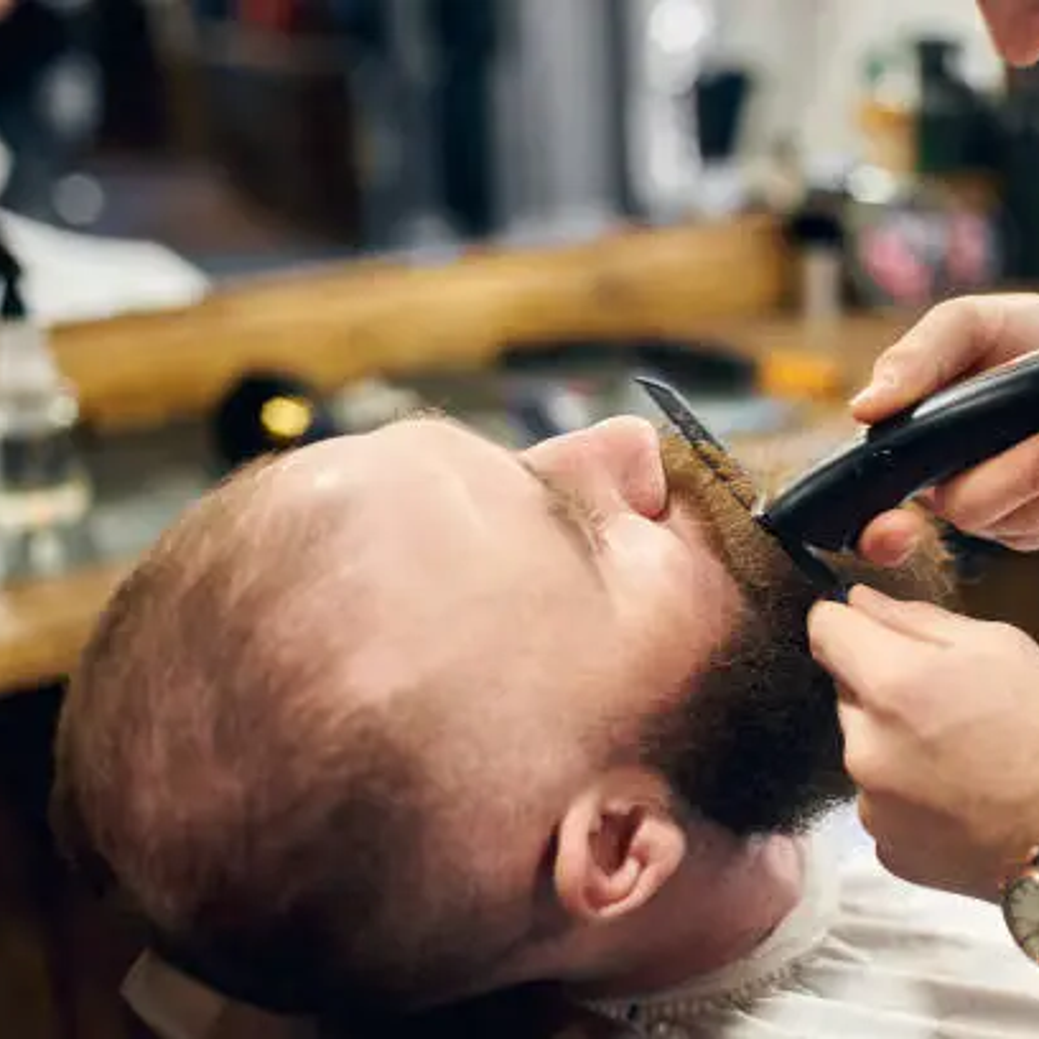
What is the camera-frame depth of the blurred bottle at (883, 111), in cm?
260.0
